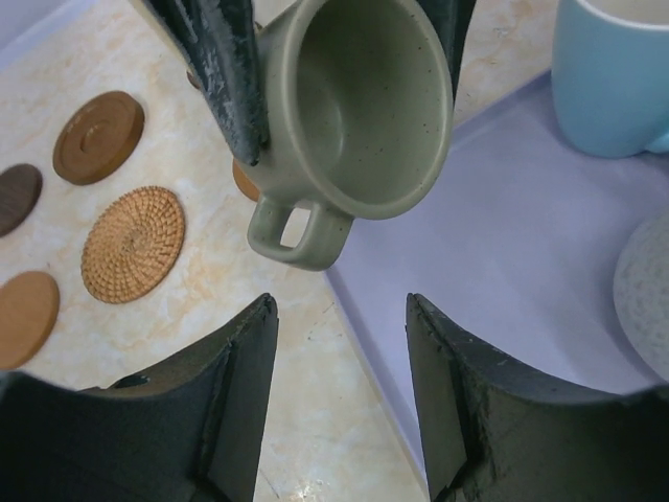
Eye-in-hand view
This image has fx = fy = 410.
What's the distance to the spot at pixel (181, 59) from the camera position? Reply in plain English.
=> Along the camera's viewing axis, the spot at pixel (181, 59) is 42.5 cm out.
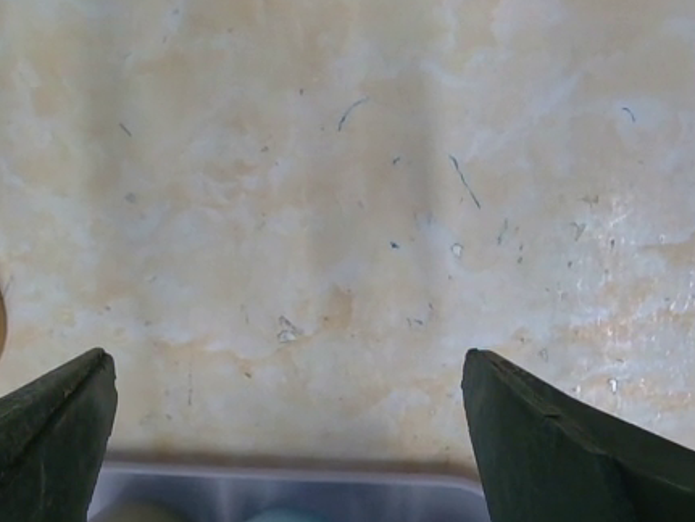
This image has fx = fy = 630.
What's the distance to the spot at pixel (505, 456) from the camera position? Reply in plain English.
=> Along the camera's viewing axis, the spot at pixel (505, 456) is 12.1 cm out.
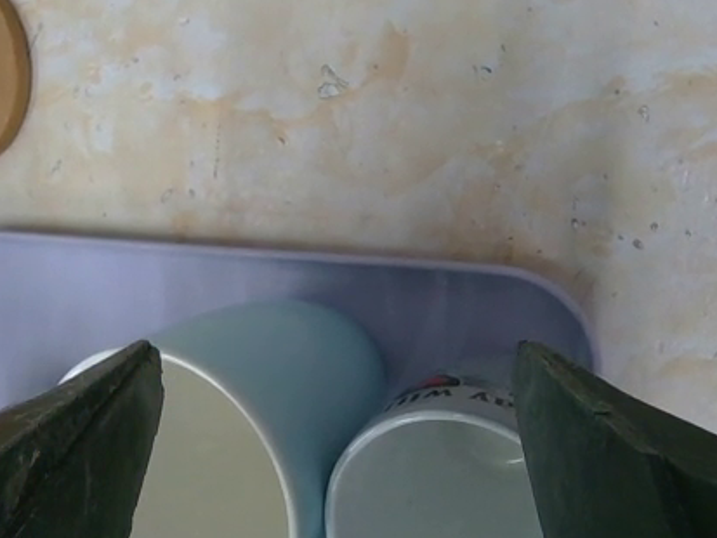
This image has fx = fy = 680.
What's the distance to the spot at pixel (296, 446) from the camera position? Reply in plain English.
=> Along the camera's viewing axis, the spot at pixel (296, 446) is 16.8 cm out.
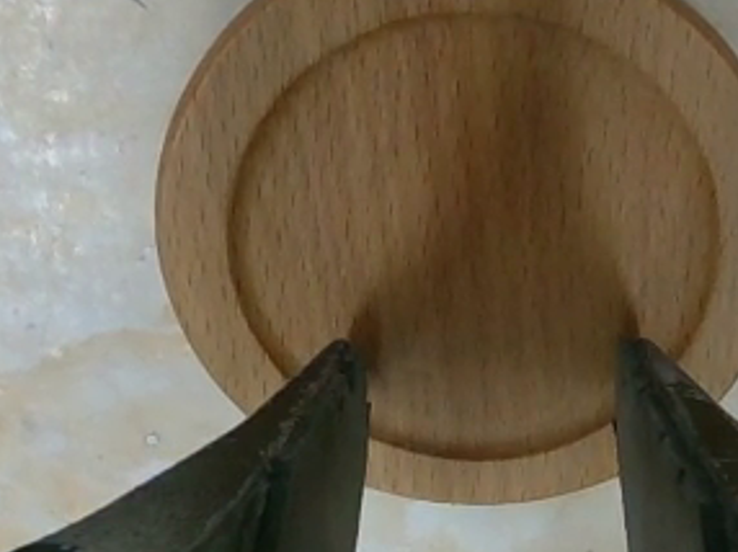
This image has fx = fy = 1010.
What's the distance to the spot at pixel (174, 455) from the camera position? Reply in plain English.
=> Along the camera's viewing axis, the spot at pixel (174, 455) is 17.4 cm out.
